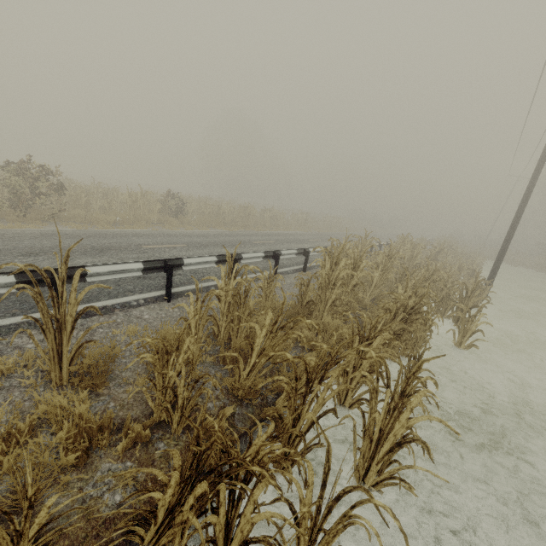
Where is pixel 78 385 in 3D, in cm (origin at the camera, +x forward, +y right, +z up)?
(323, -230, -133)

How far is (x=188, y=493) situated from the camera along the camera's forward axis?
186 centimetres

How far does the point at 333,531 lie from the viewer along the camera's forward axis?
1993mm

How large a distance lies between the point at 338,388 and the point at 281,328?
3.16ft

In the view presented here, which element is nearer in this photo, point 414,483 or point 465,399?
point 414,483

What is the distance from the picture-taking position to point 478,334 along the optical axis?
30.2ft

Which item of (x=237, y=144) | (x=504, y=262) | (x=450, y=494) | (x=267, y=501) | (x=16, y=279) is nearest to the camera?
(x=267, y=501)

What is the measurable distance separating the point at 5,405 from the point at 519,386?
9.51 metres

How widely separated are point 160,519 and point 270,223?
23850 millimetres

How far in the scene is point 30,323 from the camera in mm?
4359

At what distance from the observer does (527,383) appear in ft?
21.8

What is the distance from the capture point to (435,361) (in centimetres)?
684

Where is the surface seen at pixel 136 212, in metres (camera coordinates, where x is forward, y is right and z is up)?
(15.30, -7.63, 3.37)

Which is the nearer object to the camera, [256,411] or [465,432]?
[256,411]

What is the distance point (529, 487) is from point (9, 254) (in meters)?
10.9

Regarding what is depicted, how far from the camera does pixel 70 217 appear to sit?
43.3 feet

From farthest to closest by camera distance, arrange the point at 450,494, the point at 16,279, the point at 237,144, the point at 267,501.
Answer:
the point at 237,144 → the point at 16,279 → the point at 450,494 → the point at 267,501

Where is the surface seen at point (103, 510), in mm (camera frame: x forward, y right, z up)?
(2332, -1447, -2030)

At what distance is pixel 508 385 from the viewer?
6395mm

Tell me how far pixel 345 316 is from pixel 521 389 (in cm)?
426

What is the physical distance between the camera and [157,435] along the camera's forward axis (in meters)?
3.01

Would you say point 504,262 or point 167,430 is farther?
point 504,262
